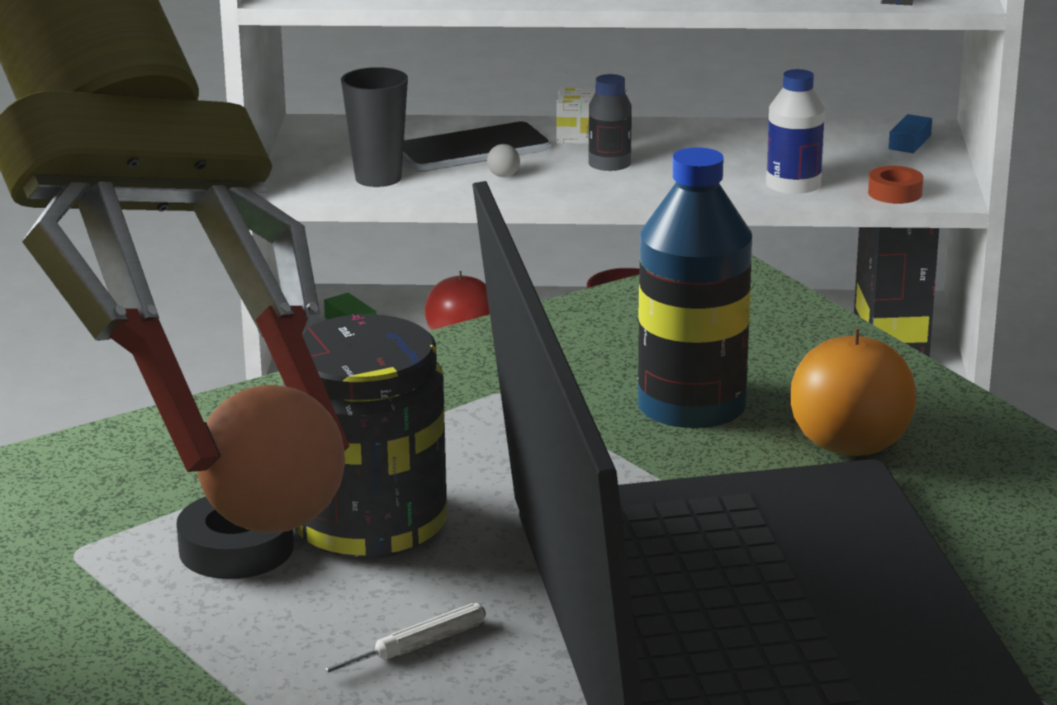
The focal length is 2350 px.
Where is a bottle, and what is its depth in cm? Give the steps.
Location: (694, 300)
Endpoints: (691, 428), (698, 147)
Size in the image = √((698 - 691)² + (428 - 147)²) = 281 px
Actual size ≈ 17.1 cm
Depth = focal length × actual size / size in the image = 2350 × 17.1 / 281 = 143.0 cm
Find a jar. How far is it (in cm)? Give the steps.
Location: (382, 434)
Endpoints: (369, 558), (379, 314)
Size in the image = √((379 - 369)² + (558 - 314)²) = 244 px
Actual size ≈ 13.5 cm
Depth = focal length × actual size / size in the image = 2350 × 13.5 / 244 = 130.0 cm
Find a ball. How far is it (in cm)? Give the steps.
Location: (273, 459)
Endpoints: (259, 532), (285, 386)
Size in the image = √((285 - 259)² + (532 - 386)²) = 148 px
Actual size ≈ 5.6 cm
Depth = focal length × actual size / size in the image = 2350 × 5.6 / 148 = 88.9 cm
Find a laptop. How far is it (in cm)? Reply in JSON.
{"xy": [725, 556], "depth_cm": 126.6}
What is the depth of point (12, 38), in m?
0.944
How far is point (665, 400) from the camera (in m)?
1.423
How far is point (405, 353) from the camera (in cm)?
126.5
